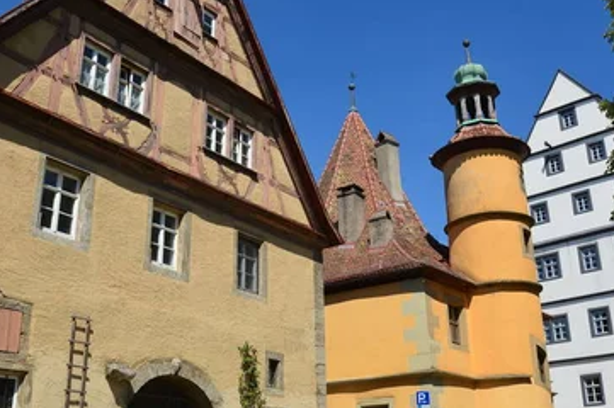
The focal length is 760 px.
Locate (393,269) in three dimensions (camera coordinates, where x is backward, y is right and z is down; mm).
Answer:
(-21573, 2439, 1840)

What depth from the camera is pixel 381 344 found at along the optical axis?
71.0 ft

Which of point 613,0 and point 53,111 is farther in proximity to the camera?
point 613,0

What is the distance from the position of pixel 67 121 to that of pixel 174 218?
2835mm

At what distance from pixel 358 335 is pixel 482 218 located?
17.8ft

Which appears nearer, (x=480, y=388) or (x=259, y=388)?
(x=259, y=388)

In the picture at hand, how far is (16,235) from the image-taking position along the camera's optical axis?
418 inches

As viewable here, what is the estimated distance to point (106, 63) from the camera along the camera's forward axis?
510 inches

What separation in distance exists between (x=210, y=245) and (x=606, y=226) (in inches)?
1080

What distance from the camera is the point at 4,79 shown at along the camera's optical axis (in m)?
11.0

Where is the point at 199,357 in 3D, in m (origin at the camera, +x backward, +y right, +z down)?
(-13.07, -1.84, 2.63)

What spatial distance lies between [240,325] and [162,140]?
12.1 feet

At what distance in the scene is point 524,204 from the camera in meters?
24.2

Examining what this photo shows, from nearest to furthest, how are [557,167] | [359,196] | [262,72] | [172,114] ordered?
[172,114] → [262,72] → [359,196] → [557,167]

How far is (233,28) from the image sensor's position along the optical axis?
16.3 metres

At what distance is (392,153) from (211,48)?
1272 centimetres

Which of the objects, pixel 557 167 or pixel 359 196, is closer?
pixel 359 196

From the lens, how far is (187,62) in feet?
47.2

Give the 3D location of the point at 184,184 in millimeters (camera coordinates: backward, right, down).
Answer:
(-13592, -2193, -351)

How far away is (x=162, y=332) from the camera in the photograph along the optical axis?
41.0 feet

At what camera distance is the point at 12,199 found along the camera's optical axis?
1073cm

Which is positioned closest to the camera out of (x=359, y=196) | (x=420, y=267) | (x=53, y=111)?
(x=53, y=111)

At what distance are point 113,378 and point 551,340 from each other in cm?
3066
